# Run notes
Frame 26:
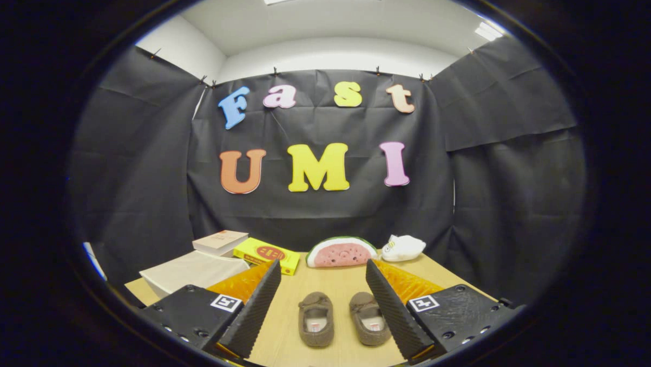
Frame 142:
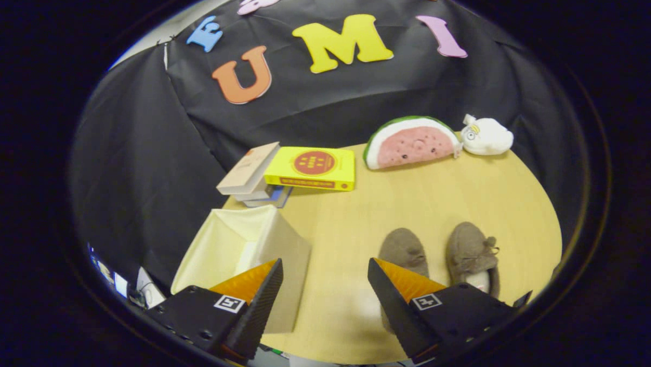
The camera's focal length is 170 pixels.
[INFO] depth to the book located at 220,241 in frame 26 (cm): 65.1
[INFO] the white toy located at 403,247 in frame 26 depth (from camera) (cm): 62.7
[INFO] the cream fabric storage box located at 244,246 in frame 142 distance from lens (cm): 39.9
